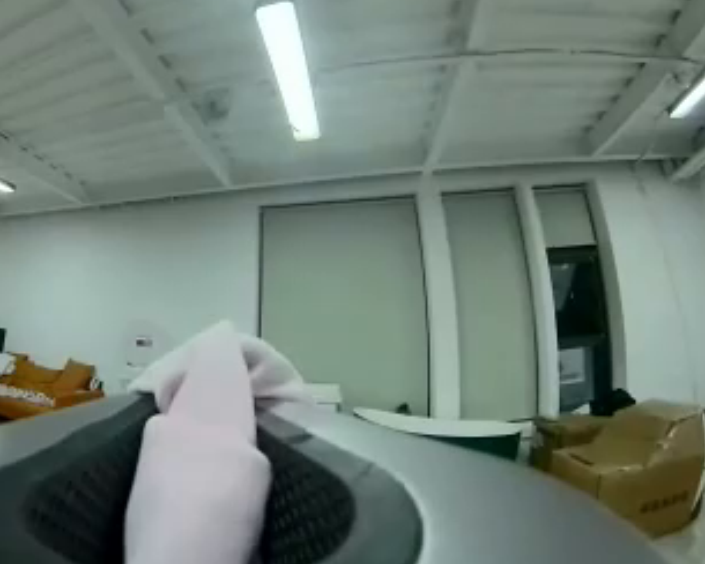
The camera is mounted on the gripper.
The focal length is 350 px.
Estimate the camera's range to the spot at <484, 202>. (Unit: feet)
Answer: ~12.0ft
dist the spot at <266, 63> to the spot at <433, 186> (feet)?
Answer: ~6.9ft
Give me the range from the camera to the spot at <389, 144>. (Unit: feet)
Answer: ~10.5ft
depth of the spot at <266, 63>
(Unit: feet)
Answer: ~6.4ft
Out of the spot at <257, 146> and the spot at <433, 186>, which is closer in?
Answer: The spot at <257, 146>
